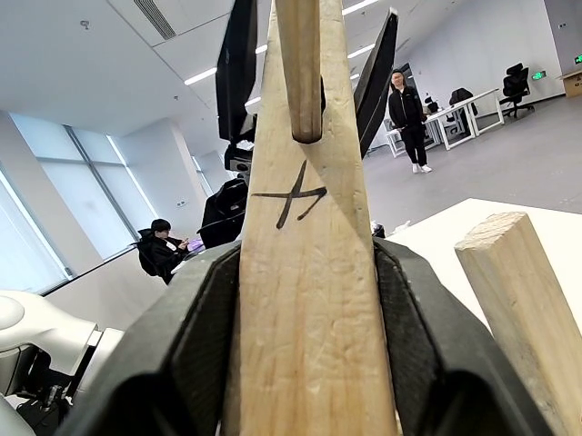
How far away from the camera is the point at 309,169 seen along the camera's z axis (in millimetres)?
93

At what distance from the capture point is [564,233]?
474 millimetres

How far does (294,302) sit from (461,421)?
1.72 inches

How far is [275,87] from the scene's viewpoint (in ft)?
0.36

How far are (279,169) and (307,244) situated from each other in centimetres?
2.9

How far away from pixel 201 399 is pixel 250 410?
14 millimetres

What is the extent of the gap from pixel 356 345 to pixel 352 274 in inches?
0.73

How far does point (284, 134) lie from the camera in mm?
99

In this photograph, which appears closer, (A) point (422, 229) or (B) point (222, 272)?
(B) point (222, 272)

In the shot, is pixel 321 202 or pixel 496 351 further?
pixel 321 202

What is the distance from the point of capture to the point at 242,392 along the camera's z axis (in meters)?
0.07

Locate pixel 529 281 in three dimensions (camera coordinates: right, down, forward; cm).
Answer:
(10.2, 2.2, 12.3)

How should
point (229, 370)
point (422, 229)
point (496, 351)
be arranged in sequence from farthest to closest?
point (422, 229)
point (229, 370)
point (496, 351)

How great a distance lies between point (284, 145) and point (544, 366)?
0.14 m

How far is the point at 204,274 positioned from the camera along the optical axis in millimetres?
65

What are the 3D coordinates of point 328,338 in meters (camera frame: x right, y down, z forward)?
(0.008, 0.028, 0.073)

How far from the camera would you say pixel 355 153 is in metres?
0.09

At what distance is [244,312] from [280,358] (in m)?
0.02

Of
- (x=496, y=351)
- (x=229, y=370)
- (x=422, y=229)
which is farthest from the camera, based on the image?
(x=422, y=229)

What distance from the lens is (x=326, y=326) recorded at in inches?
2.91

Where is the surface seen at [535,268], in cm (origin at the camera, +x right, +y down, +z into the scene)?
(10.6, 1.6, 12.5)

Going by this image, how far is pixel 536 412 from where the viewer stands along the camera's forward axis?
0.148ft

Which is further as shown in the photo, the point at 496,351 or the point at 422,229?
the point at 422,229
